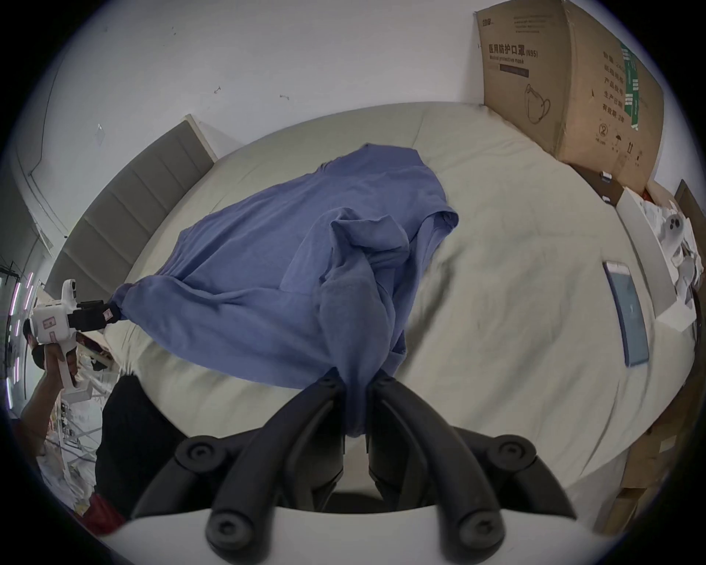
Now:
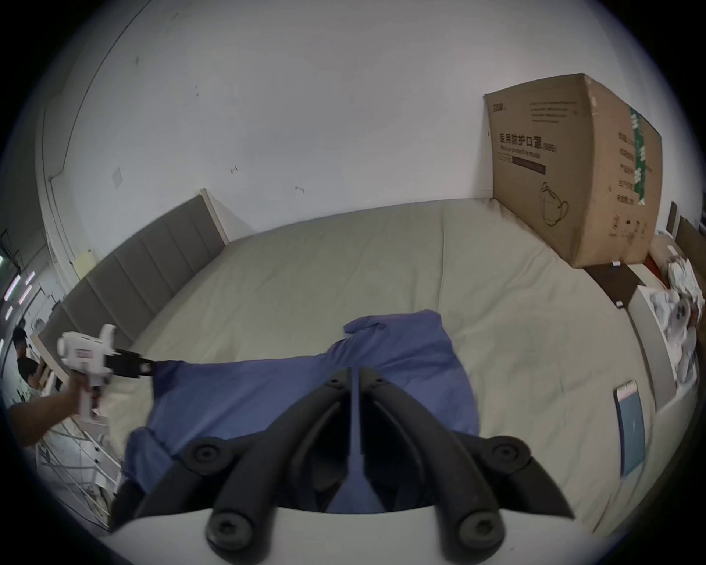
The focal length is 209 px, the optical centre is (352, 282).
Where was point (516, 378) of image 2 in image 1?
[484, 212]
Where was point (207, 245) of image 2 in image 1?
[197, 164]
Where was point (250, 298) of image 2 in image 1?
[235, 186]
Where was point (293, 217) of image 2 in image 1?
[280, 125]
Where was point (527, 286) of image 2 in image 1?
[502, 157]
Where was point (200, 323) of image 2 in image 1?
[191, 219]
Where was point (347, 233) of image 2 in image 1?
[330, 126]
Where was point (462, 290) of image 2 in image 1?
[433, 151]
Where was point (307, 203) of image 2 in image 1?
[293, 109]
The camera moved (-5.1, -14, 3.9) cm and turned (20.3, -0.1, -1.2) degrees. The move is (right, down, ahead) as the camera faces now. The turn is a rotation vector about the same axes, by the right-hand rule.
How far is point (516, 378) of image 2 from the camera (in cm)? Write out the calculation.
In image 1: (484, 212)
Lens distortion: too large to triangulate
Depth by eye ≈ 21.6 cm
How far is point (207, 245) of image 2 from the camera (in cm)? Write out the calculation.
In image 1: (197, 164)
Lens distortion: too large to triangulate
Depth by eye ≈ 97.1 cm
